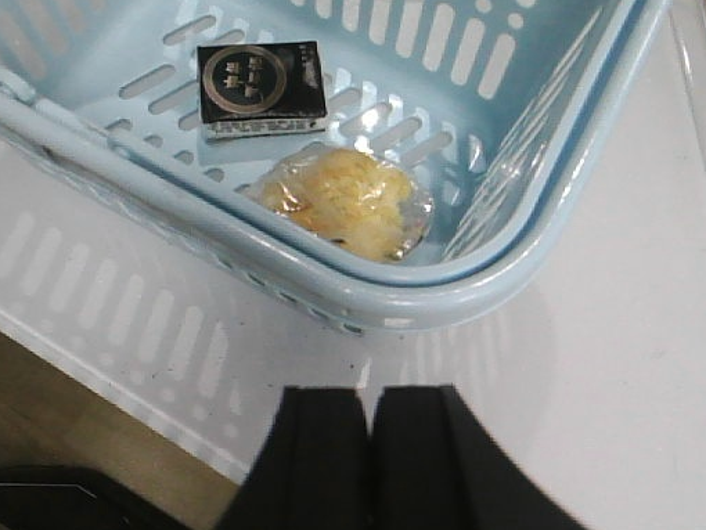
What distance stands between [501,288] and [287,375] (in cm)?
19.7

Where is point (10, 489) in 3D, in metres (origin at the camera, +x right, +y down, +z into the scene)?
(-0.535, 0.350, 1.084)

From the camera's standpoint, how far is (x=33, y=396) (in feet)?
3.734

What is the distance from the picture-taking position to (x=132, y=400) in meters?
0.372

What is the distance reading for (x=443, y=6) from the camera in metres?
0.376

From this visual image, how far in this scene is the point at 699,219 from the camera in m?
0.429

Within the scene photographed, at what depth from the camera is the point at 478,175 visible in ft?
1.381

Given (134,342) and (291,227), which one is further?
(134,342)

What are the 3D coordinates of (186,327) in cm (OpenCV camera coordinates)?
(-9.4, 3.5, 38.7)

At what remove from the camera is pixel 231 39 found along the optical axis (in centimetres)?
44.8

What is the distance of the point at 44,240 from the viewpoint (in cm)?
40.1

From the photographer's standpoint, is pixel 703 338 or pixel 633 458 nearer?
pixel 633 458

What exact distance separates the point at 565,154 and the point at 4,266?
319mm

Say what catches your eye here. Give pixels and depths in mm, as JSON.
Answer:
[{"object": "basket", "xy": [475, 287], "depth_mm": 207}]

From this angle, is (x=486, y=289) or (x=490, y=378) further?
(x=490, y=378)

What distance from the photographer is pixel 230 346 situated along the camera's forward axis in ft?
1.262

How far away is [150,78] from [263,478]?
1.287ft

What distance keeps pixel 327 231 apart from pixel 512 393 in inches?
5.66
